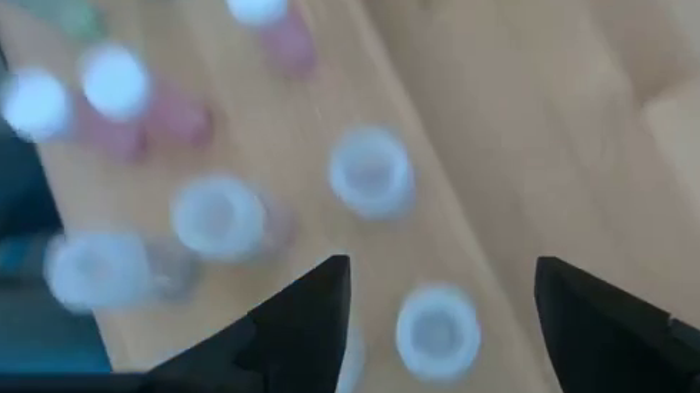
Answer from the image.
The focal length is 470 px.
Operator: Compared with the white bottle at [370, 167], is the gripper farther left? (Y/N)
Robot: N.
Operator: Will moving the gripper forward by 4cm undershoot the white bottle at [370, 167] at the fingertips? (Y/N)
Robot: Y.
